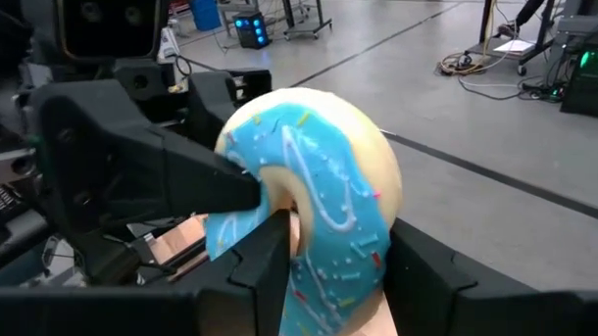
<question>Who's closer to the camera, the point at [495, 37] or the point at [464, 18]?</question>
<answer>Pretty sure it's the point at [495, 37].</answer>
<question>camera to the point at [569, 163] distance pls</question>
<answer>The point at [569, 163] sits about 181 centimetres away.</answer>
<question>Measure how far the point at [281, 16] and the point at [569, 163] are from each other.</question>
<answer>Straight line: 507 centimetres.</answer>
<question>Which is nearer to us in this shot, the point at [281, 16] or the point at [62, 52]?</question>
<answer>The point at [62, 52] is nearer the lens.</answer>
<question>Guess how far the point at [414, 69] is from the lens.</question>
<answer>Roughly 327 centimetres from the viewpoint.</answer>
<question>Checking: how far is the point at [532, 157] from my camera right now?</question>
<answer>About 190 centimetres.</answer>
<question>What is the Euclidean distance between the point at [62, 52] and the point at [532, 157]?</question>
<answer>Just about 233 centimetres.</answer>
